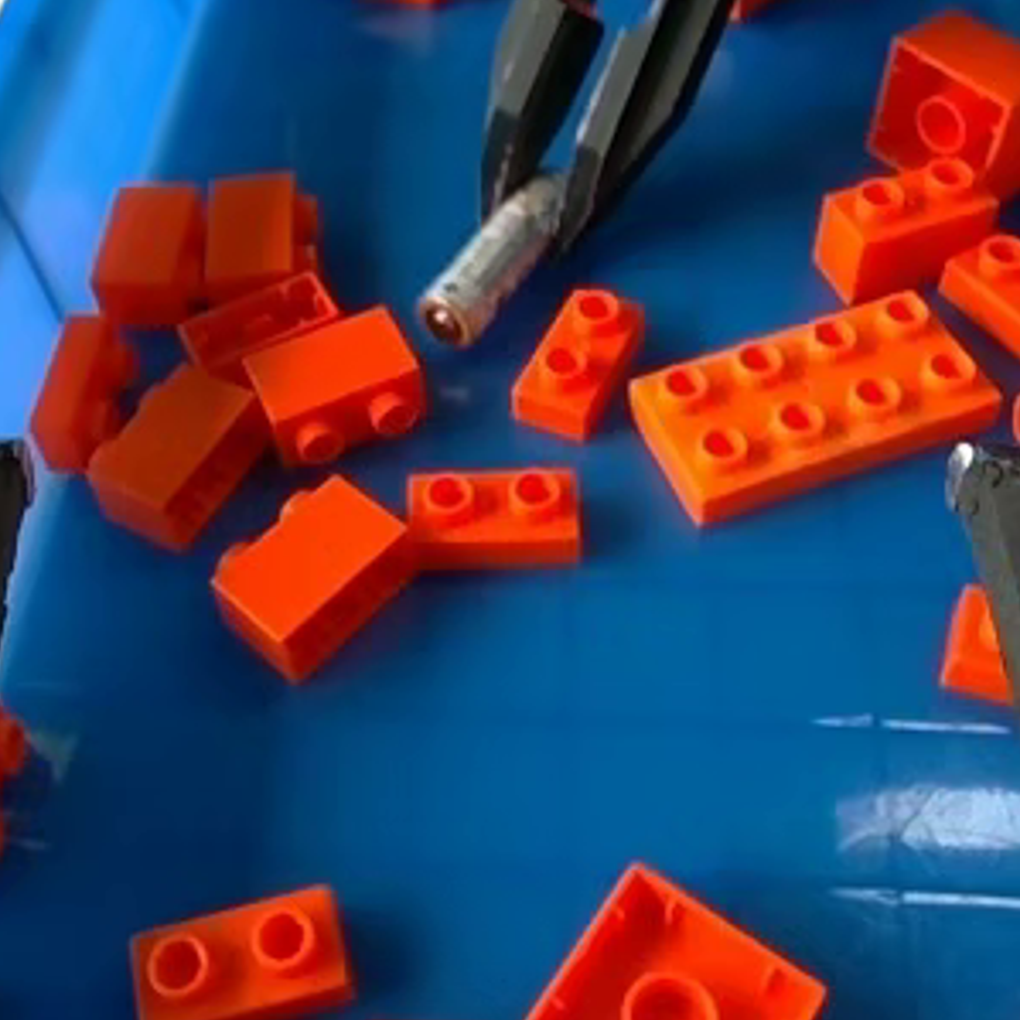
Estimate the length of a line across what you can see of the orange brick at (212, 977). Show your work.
True span ≈ 2.9 cm
Opposite edges: (137, 998), (341, 942)
Span in pixels = sqrt((341 - 137)^2 + (998 - 942)^2) = 212 px
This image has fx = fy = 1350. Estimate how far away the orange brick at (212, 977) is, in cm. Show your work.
Depth = focal length * true span / span in pixels = 1350 * 2.9 / 212 = 18.5 cm
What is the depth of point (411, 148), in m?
0.31
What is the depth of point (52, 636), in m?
0.23
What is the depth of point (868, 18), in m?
0.32
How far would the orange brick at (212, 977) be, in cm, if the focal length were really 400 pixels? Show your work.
Depth = focal length * true span / span in pixels = 400 * 2.9 / 212 = 5.5 cm
